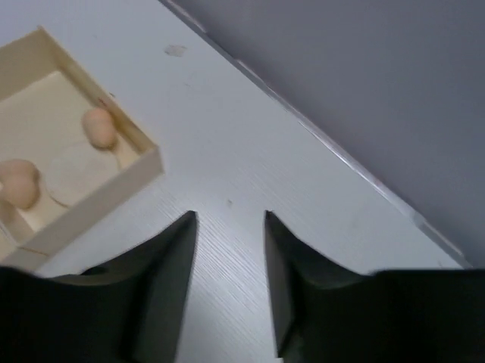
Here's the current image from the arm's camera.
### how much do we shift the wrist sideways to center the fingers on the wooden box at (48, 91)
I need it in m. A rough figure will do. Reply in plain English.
Measured sideways from the fingers, the position of the wooden box at (48, 91) is 0.27 metres to the left.

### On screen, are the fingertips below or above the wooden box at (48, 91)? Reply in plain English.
The fingertips appear below the wooden box at (48, 91) in the 2D image.

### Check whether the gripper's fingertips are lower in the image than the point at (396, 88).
Yes.

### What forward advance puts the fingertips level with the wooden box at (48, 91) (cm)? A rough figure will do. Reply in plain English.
The wooden box at (48, 91) lies ahead of the gripper tips, along the gripper axis, by 28 centimetres.

